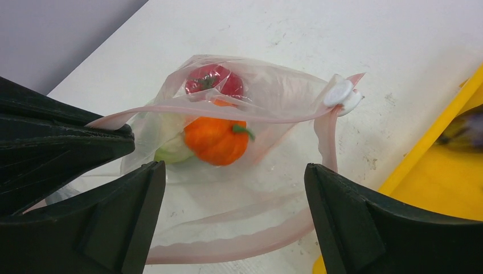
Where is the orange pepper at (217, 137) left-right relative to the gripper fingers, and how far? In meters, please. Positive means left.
0.022
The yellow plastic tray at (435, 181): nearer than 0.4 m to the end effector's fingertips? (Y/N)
Y
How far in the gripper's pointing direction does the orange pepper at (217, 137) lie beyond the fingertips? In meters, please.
0.095
